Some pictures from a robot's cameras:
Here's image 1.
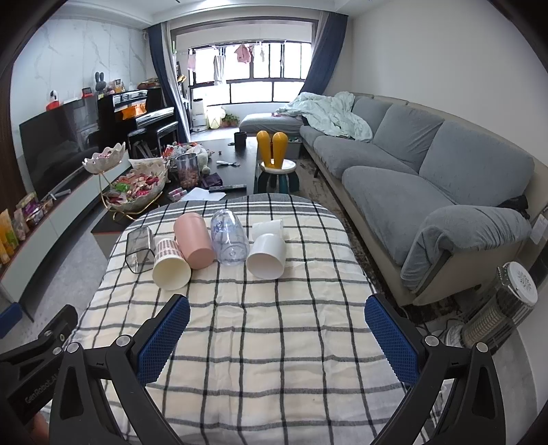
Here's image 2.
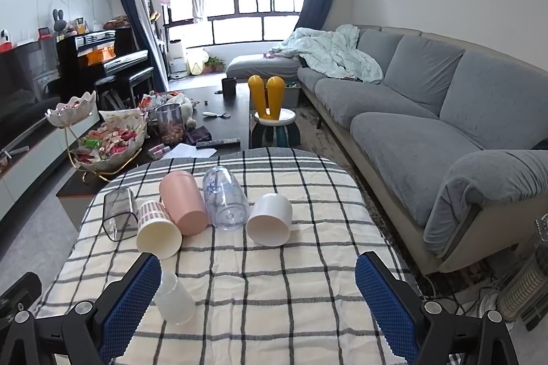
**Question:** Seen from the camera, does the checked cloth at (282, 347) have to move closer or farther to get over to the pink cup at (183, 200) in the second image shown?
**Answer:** farther

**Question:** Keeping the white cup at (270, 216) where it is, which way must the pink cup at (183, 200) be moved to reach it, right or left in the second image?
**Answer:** right

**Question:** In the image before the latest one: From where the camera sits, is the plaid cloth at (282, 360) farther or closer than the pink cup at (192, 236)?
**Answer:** closer

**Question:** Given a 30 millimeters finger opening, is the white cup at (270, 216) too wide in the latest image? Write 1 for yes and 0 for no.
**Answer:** 1

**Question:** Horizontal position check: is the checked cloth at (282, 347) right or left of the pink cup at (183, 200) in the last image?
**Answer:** right

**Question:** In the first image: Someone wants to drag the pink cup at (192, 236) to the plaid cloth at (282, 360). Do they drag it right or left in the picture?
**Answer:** right

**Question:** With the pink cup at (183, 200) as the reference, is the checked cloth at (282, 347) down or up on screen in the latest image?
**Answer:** down

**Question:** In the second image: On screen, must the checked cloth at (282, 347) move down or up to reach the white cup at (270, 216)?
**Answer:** up

